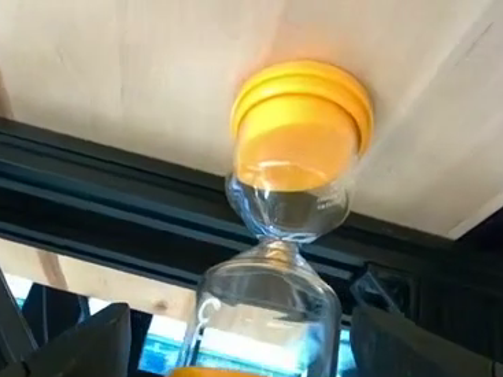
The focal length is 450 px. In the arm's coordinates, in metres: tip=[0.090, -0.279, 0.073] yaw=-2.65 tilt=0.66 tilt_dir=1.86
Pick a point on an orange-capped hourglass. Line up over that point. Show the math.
Orange-capped hourglass: pixel (285, 261)
Going straight down, the gripper lands at: (252, 217)
Offset right in the image ≈ 0.008 m
Offset up in the image ≈ 0.013 m (measured in the arm's xy plane; from this camera angle, the point appears below the landing spot)
Image right, in the arm's axes = (cos(yaw), sin(yaw)) = (cos(-2.65), sin(-2.65)) = (-0.882, -0.472)
Image up, in the arm's axes = (-sin(yaw), cos(yaw)) = (0.472, -0.882)
Move = offset right × image right + offset up × image up = 0.008 × (-0.882, -0.472) + 0.013 × (0.472, -0.882) = (-0.001, -0.015) m
Target = tip + move = (0.090, -0.279) + (-0.001, -0.015) = (0.089, -0.294) m
Distance to move = √((-0.001)² + (-0.015)²) = 0.015 m
Lined up before moving (within 0.02 m)? 0.015 < 0.02, so yes
